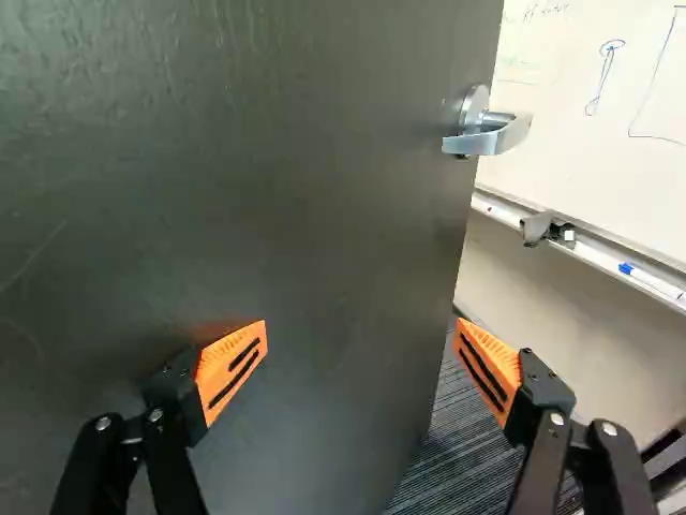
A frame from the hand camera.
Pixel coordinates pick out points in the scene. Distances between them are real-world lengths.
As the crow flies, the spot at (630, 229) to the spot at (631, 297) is 255mm.
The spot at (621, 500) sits 73mm from the camera.
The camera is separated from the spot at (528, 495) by 77mm.
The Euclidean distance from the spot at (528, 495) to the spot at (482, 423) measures 1088mm.
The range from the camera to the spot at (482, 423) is 940mm.
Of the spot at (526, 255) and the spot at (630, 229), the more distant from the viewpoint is the spot at (526, 255).
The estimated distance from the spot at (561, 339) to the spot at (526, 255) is 327mm.
